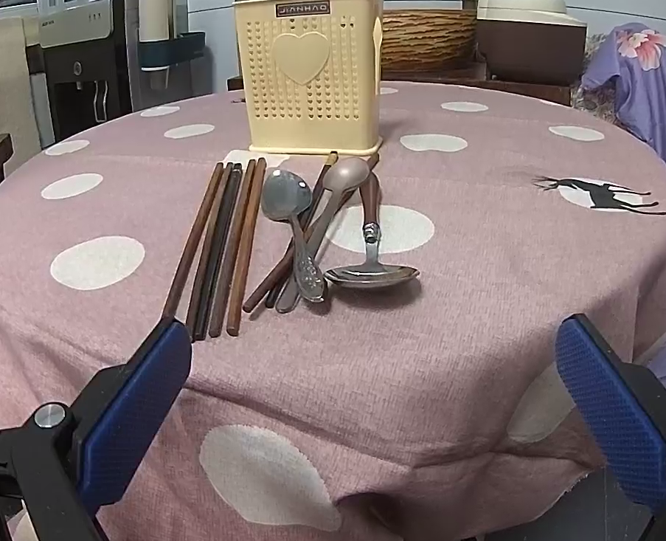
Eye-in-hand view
(1) Of the spot at pixel x=488, y=345 and the spot at pixel x=236, y=188, which sits deeper in the scene?
Solution: spot at pixel x=236, y=188
(2) How much distance separates the camera from the spot at pixel x=324, y=229? Answer in cm. Just the number.
Solution: 28.7
(3) What depth does the camera see the spot at pixel x=14, y=356 at? Answer in cm. Just the number.
Solution: 21.5
(4) Tell me the distance from the viewpoint to the spot at pixel x=214, y=220. Answer in cm. Just the number.
Solution: 30.7
(5) What's the distance to the spot at pixel x=542, y=197 from the camera position? Answer in cm. Just the number.
Solution: 31.8
(6) If you stretched a string from the spot at pixel x=324, y=229 straight to the spot at pixel x=14, y=356, how long would it be? Answer in cm. Just the number.
Solution: 21.2
